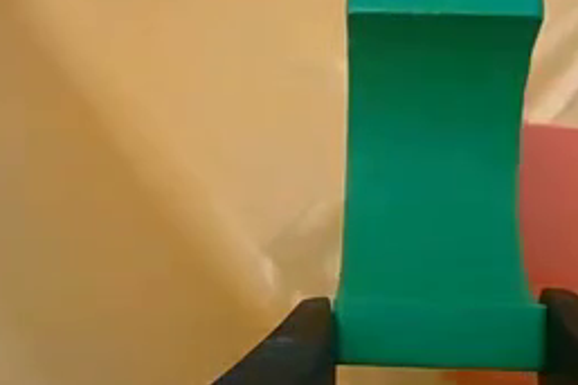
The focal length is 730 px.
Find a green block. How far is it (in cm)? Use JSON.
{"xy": [435, 309], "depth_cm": 10.2}
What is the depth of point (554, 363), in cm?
9.2
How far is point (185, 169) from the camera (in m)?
0.204
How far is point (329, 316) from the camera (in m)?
0.098
